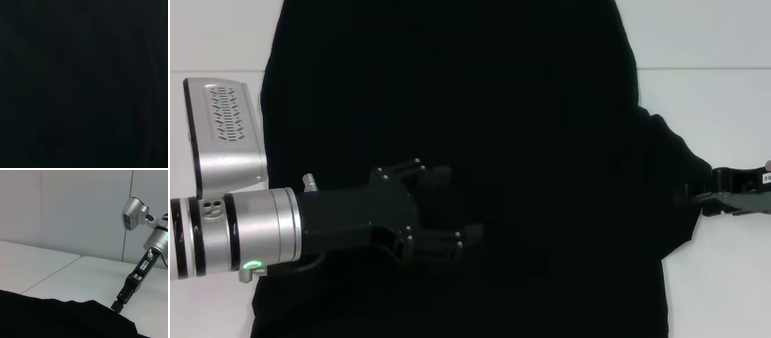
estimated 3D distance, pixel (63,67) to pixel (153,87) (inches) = 3.3
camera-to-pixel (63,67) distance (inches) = 12.7
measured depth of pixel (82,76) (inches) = 12.1
